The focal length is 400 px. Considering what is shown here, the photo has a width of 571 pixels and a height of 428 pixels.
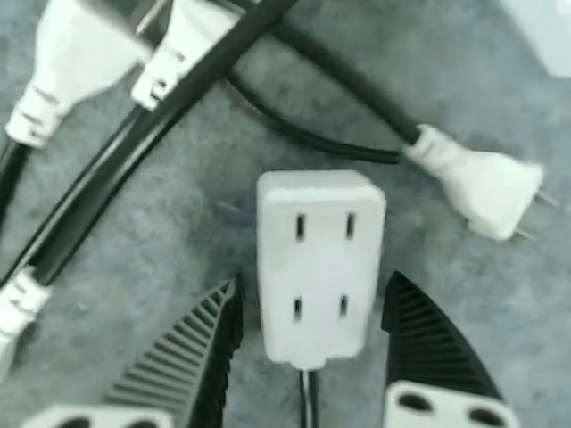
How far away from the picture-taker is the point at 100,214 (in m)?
0.091

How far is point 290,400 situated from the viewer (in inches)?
4.49

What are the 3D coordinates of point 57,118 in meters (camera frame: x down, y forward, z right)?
(-0.020, 0.088, -0.047)

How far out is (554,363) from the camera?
120 mm

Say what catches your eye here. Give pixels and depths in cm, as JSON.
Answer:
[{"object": "grey carpet", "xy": [500, 295], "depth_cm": 11.2}]

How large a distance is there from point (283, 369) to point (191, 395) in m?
0.043

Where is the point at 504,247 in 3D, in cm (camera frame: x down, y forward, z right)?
(1.0, 10.8, 6.1)

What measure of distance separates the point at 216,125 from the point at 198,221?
0.077 ft

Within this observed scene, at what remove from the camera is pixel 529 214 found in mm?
106

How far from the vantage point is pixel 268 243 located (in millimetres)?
87

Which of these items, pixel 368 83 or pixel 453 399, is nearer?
pixel 453 399

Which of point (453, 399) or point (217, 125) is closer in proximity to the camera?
point (453, 399)

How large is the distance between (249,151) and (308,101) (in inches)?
0.70

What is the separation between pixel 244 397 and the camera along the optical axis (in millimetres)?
112

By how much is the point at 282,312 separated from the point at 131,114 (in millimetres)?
56

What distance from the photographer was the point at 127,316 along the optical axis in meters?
0.102

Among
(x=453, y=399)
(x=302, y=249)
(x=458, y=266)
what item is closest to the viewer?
(x=453, y=399)

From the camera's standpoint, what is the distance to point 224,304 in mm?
95
